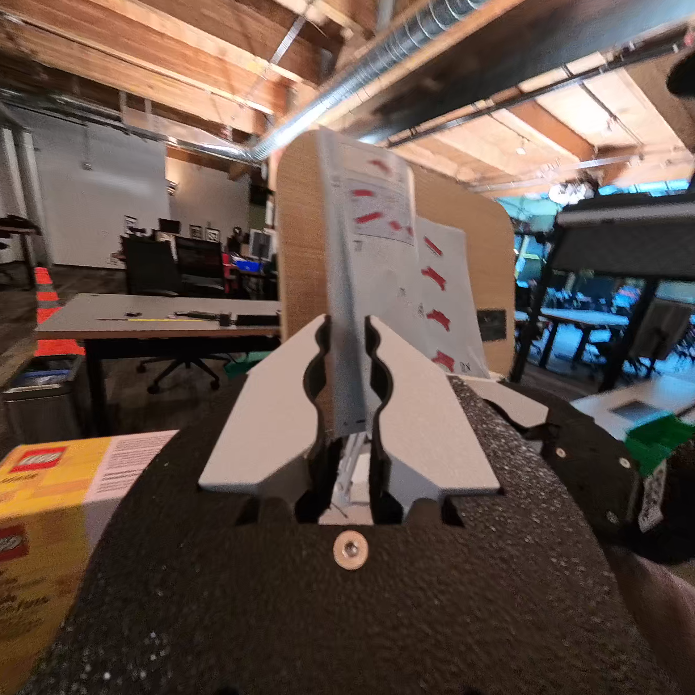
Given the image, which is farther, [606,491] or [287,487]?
[606,491]

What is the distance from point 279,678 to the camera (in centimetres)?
3.7

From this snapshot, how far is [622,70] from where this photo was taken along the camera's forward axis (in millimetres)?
2904

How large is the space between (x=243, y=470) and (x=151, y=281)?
2.43 m

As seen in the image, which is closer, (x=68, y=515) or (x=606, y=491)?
(x=68, y=515)

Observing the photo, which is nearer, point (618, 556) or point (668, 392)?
point (618, 556)

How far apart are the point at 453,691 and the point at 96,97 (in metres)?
7.46

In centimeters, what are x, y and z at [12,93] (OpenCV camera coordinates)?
(-494.3, -374.2, 430.3)

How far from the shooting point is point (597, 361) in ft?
13.64

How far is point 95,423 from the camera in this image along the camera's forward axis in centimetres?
150.5

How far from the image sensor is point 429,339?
0.28 metres

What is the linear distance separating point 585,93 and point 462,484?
5775mm

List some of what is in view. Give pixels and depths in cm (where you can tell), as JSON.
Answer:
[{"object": "box", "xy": [56, 526], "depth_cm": 15.3}, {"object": "green bin", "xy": [658, 443]}, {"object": "upright wooden board", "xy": [300, 240], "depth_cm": 21.5}, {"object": "instruction booklet", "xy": [376, 210], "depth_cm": 16.6}]

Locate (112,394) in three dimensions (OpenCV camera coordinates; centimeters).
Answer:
(-154.7, 31.1, 191.9)

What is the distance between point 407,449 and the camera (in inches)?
2.80

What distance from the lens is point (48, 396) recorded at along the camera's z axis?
1253 mm

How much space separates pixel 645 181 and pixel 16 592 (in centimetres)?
753.9

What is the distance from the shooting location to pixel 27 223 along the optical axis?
160.70 inches
